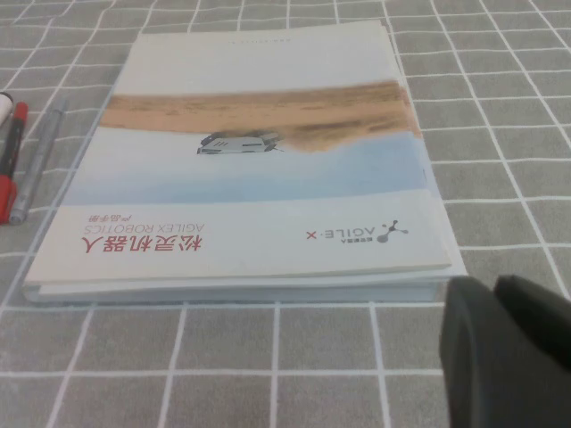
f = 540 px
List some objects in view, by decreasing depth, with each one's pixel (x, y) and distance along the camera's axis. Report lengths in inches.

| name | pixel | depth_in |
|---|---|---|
| gray pen | [27, 191] | 13.6 |
| white book | [273, 164] | 13.2 |

